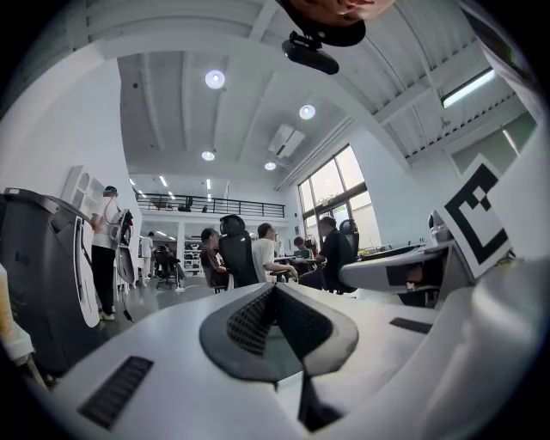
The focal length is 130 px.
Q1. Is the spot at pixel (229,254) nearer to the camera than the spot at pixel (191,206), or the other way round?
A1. spot at pixel (229,254)

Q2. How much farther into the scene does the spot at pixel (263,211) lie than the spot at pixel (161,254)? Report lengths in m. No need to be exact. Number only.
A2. 4.2

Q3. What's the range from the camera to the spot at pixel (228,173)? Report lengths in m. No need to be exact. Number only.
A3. 6.6

